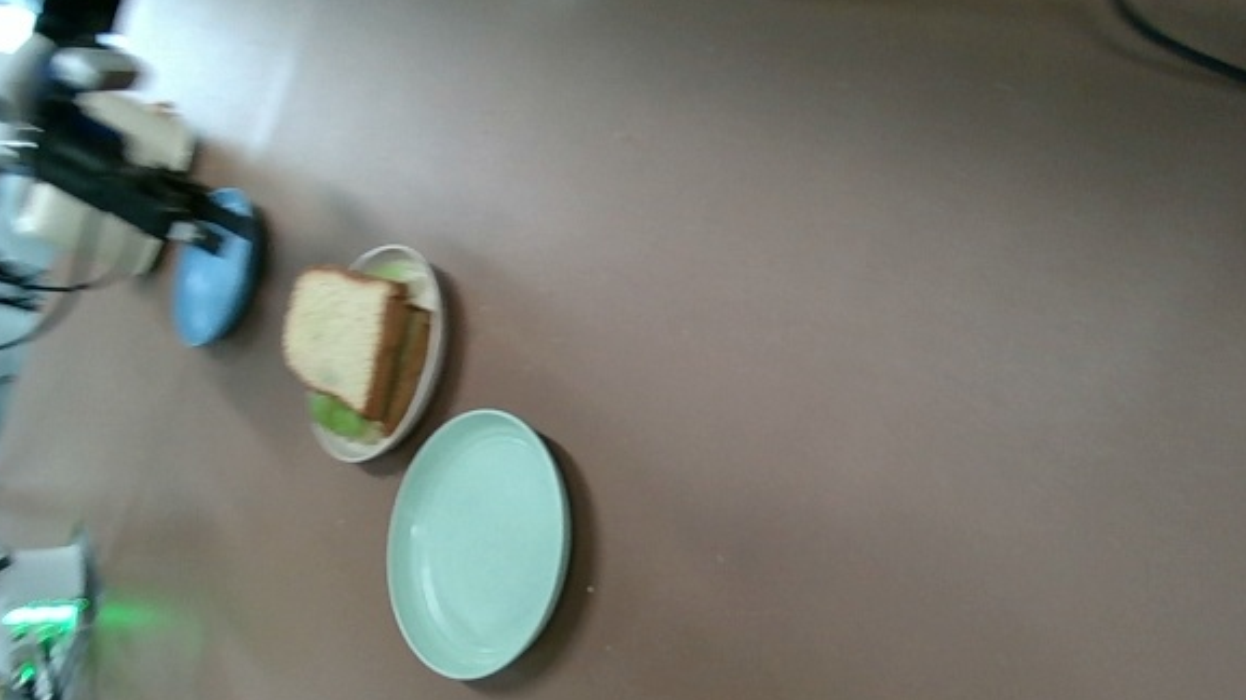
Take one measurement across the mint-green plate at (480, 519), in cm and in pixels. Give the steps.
Actual size ≈ 19.9 cm
Opposite edges: (478, 411), (478, 677)
Apparent size = 677 − 411 = 266 px
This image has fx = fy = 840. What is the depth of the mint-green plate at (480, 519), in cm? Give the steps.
Distance = focal length × actual size / apparent size = 840 × 19.9 / 266 = 62.8 cm
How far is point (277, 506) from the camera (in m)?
0.872
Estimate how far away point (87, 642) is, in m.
1.183
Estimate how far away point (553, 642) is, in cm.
58.2
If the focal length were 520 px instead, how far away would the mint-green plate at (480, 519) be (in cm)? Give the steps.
Distance = focal length × actual size / apparent size = 520 × 19.9 / 266 = 38.9 cm
